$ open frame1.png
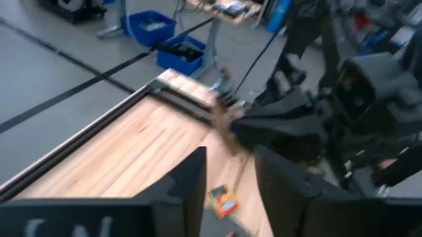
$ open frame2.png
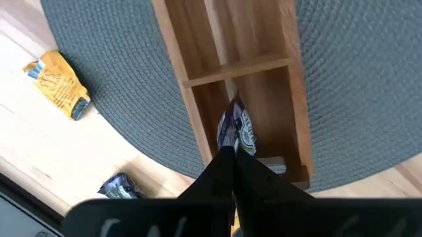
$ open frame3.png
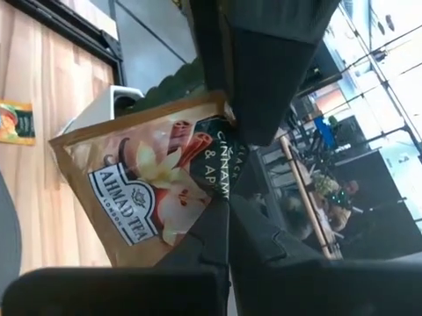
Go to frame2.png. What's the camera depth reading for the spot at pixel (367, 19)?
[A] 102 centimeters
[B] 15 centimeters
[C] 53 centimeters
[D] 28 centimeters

[B]

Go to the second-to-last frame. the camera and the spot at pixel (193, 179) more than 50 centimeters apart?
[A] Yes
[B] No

[B]

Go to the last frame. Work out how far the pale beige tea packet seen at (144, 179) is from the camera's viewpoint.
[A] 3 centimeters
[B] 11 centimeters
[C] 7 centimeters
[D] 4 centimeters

[B]

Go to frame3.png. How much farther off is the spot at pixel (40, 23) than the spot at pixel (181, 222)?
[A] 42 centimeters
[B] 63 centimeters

[A]

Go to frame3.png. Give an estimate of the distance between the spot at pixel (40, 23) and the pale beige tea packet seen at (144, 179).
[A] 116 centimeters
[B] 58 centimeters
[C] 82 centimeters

[B]

